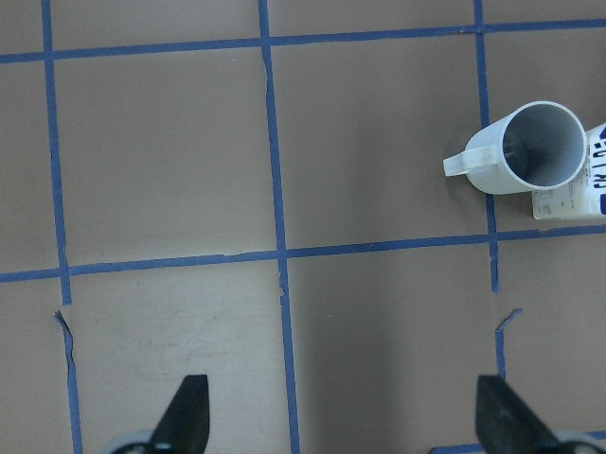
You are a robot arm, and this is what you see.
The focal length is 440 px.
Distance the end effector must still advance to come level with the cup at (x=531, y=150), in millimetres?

332

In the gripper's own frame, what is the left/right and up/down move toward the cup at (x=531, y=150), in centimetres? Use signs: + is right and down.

[+23.6, -10.8]

